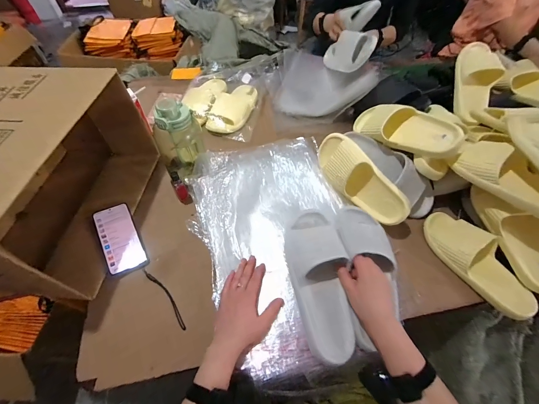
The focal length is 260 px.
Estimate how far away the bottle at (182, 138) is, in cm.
61.5
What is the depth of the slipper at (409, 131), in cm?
62.3
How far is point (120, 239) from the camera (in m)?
0.57
